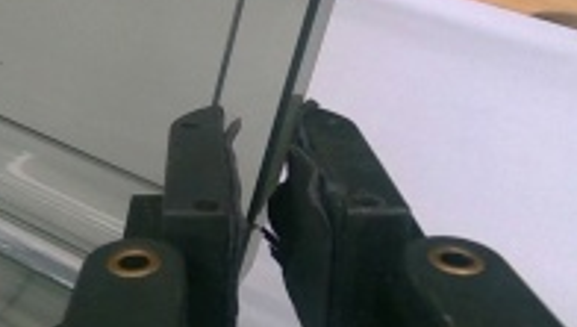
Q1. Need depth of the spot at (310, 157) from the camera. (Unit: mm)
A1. 91

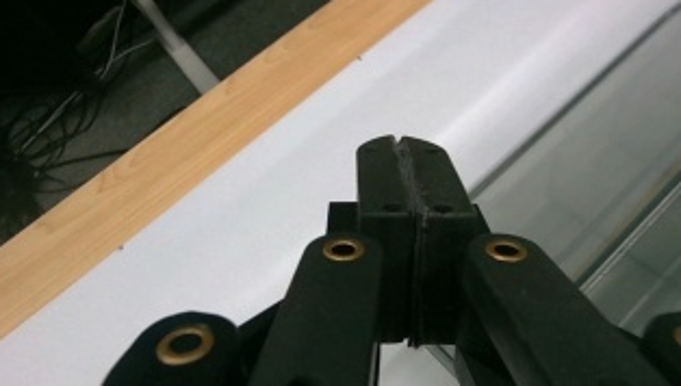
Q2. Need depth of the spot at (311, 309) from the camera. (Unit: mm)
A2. 65

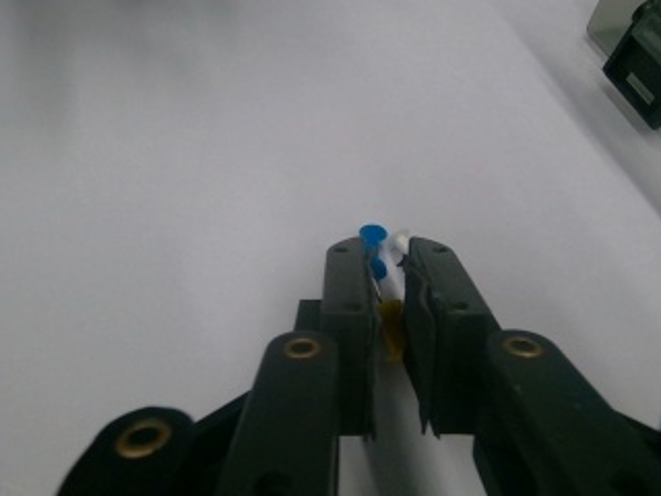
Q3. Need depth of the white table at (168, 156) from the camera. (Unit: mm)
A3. 138

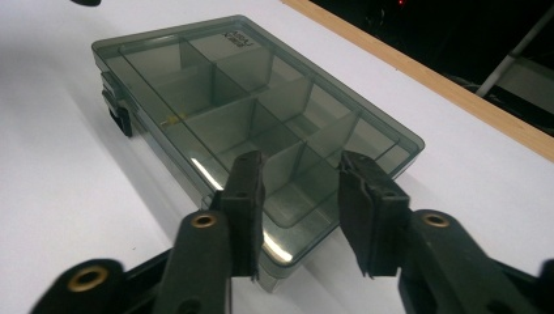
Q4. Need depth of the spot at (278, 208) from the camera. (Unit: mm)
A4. 184

